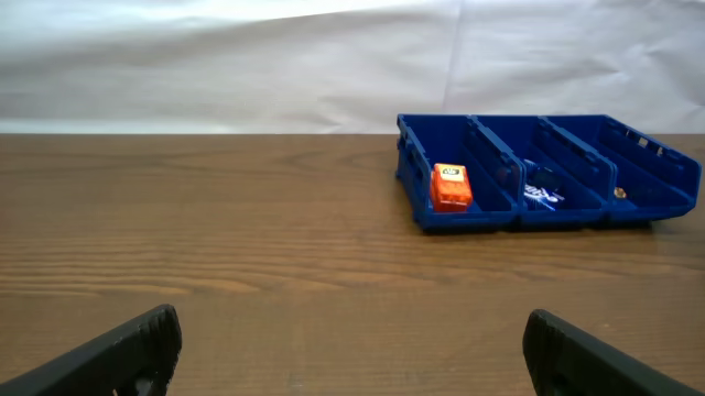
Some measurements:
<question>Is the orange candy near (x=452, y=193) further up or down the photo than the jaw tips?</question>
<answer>Up</answer>
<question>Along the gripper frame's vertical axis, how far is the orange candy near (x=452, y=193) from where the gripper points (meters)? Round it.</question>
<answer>Down by 0.09 m</answer>
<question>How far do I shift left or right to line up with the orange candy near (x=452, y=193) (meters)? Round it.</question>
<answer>Right by 0.10 m</answer>
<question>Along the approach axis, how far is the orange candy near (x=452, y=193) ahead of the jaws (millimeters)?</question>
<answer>About 279 mm</answer>
